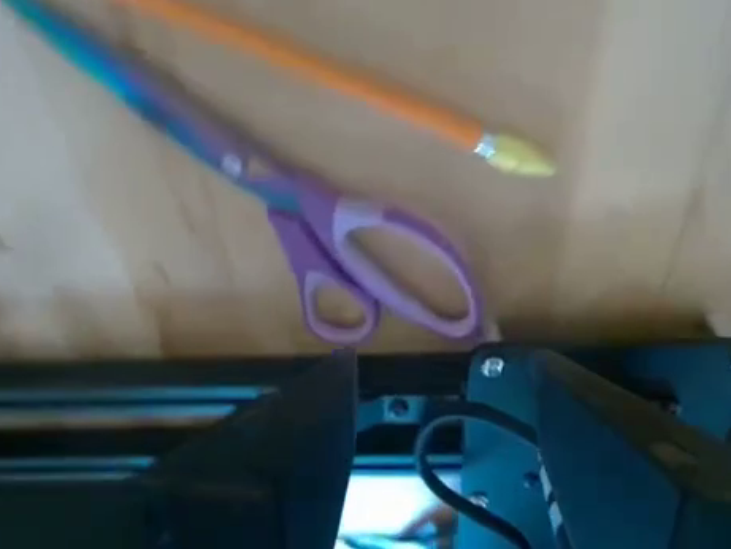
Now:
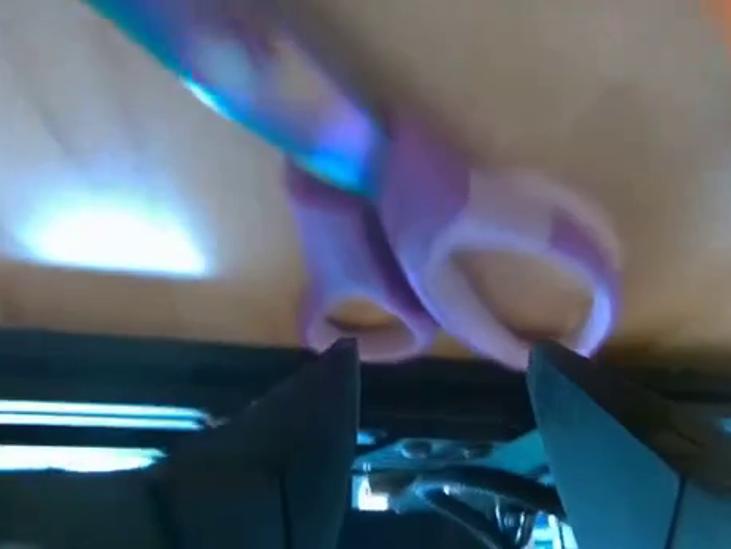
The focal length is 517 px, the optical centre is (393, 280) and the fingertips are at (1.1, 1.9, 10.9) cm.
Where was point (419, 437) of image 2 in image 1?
[397, 394]
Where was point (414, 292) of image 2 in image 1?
[349, 273]
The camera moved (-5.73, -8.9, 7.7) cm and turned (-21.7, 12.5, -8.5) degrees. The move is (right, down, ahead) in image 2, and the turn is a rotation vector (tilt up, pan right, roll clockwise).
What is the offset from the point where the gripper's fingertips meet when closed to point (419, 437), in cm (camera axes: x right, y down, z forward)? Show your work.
In image 1: (397, 394)
Lens distortion: small
Without the rotation = (397, 394) rotated by (21.7, -12.5, 8.5) degrees = (280, 187)
Shift in y = 187 - 437 = -250 px
Pixels from centre = 187 - 280 = -93 px
Depth = (focal length * move down - pixels from centre * move ahead) / shift = (517 * (-8.9) - (-93) * 7.7) / (-250) = (-4601.3 - (-716.1)) / (-250) = -3885.2 / (-250) = 15.5 cm
Right of the camera = (x - centre x) * depth / focal length = (419 - 393) * 15.5 / 517 = 0.8 cm
Down from the camera = (y - centre y) * depth / focal length = (437 - 280) * 15.5 / 517 = 4.7 cm
Offset = (right, down, depth) - fingertips = (0.8, 4.7, 15.5) - (1.1, 1.9, 10.9) = (-0.3, 2.8, 4.6) cm
Between the fingers? no
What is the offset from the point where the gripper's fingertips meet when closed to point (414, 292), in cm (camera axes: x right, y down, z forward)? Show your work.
In image 1: (349, 273)
Lens distortion: small
Without the rotation = (349, 273) rotated by (21.7, -12.5, 8.5) degrees = (239, 44)
Shift in y = 44 - 292 = -248 px
Pixels from centre = 44 - 280 = -236 px
Depth = (focal length * move down - pixels from centre * move ahead) / shift = (517 * (-8.9) - (-236) * 7.7) / (-248) = (-4601.3 - (-1817.2)) / (-248) = -2784.1 / (-248) = 11.2 cm
Right of the camera = (x - centre x) * depth / focal length = (414 - 393) * 11.2 / 517 = 0.5 cm
Down from the camera = (y - centre y) * depth / focal length = (292 - 280) * 11.2 / 517 = 0.3 cm
Offset = (right, down, depth) - fingertips = (0.5, 0.3, 11.2) - (1.1, 1.9, 10.9) = (-0.6, -1.6, 0.3) cm
Between the fingers? maybe
